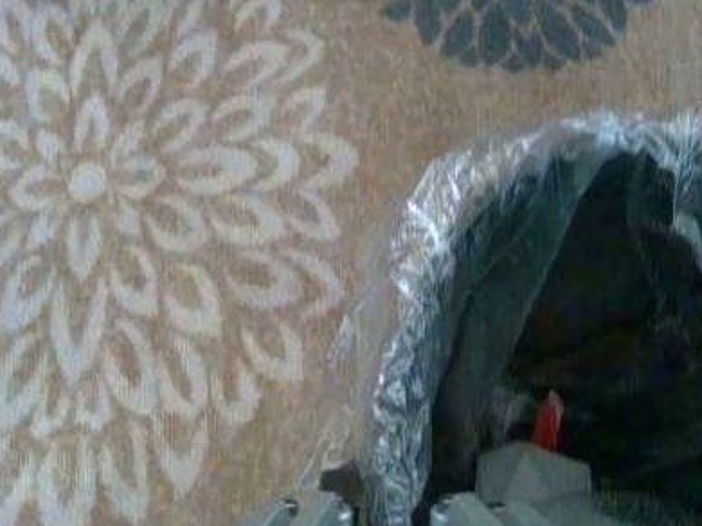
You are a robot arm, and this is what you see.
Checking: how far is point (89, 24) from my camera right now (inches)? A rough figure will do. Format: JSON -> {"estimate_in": 22}
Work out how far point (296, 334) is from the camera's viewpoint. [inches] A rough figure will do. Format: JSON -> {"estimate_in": 18}
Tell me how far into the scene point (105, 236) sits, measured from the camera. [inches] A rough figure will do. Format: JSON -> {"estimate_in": 19}
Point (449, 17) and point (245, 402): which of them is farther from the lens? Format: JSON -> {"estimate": "point (449, 17)"}
